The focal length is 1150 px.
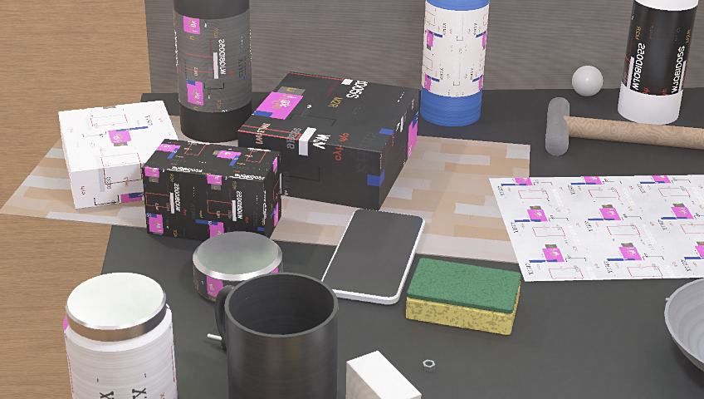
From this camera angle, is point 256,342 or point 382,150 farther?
point 382,150

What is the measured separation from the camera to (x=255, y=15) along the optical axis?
1.65 meters

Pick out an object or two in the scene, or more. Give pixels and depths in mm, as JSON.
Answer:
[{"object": "sponge", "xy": [463, 296], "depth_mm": 1045}, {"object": "phone", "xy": [374, 256], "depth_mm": 1140}]

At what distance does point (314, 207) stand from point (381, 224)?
86 millimetres

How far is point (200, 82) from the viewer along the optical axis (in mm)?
1331

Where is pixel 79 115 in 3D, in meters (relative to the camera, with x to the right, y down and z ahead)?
(-0.313, -0.097, 1.321)

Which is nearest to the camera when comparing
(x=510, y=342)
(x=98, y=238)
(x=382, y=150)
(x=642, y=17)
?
(x=510, y=342)

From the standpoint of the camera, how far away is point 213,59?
131.6 centimetres

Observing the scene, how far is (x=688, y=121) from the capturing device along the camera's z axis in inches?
56.90

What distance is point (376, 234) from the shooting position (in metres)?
1.18

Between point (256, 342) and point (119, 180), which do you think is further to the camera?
point (119, 180)

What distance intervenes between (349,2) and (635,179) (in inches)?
21.24

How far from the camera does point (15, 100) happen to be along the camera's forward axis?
3265 millimetres

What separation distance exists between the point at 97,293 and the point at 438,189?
486mm

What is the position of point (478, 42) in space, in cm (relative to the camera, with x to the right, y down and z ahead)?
(15.2, -18.7, 137.8)

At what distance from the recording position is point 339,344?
1.03m

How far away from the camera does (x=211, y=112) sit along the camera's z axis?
1348mm

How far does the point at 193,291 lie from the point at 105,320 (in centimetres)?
22.8
